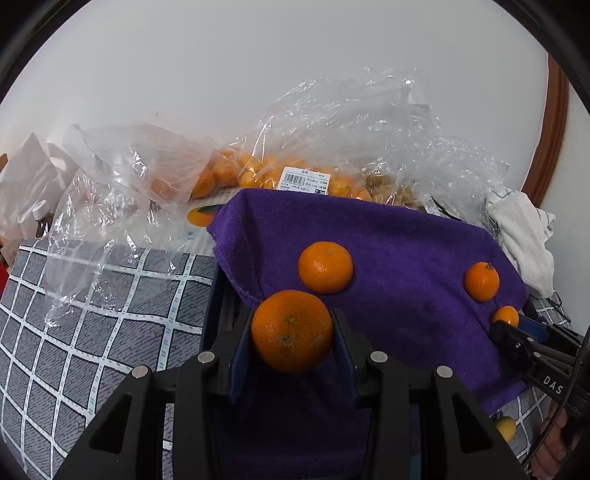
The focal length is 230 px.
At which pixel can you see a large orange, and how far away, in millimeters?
(291, 330), 90 millimeters

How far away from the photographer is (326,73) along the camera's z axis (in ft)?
0.806

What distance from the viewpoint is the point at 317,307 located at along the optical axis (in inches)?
3.95

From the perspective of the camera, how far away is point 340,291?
0.554 ft

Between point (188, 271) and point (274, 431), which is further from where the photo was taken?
point (188, 271)

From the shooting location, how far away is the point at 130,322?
122 mm

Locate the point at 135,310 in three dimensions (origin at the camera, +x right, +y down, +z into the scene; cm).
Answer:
(-11.1, 3.9, 13.0)

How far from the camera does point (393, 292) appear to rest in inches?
6.87

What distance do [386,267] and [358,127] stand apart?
207 millimetres

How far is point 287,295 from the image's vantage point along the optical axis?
0.338ft

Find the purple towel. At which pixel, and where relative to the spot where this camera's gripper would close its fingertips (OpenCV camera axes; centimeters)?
[405, 258], offset (11.6, -3.2, 7.9)

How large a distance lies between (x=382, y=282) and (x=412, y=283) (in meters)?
0.034

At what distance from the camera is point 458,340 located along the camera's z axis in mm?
143

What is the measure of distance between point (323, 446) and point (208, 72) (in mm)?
419

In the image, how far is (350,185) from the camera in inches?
10.62

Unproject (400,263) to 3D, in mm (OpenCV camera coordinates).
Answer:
(106, 7, 203)

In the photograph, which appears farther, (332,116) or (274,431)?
(332,116)

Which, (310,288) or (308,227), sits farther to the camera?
(308,227)

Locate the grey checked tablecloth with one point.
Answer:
(74, 325)

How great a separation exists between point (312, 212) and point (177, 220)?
12.7 cm
